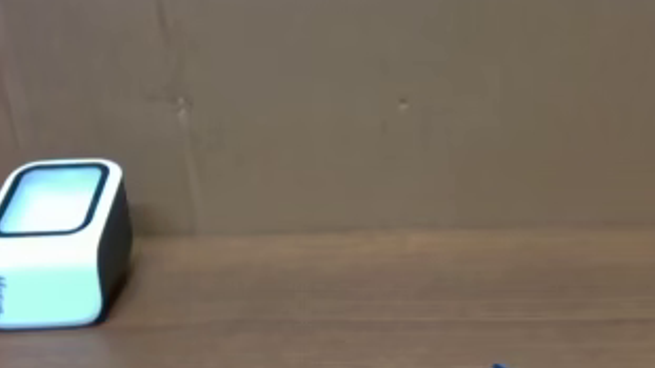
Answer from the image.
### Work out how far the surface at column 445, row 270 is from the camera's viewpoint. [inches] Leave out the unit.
21.9

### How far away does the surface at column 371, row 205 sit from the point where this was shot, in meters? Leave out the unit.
0.644

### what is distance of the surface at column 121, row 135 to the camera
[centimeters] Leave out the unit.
64.2

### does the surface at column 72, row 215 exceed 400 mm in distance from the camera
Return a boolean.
true

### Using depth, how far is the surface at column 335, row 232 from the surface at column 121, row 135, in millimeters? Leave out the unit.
210

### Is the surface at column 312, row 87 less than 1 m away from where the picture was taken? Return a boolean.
true

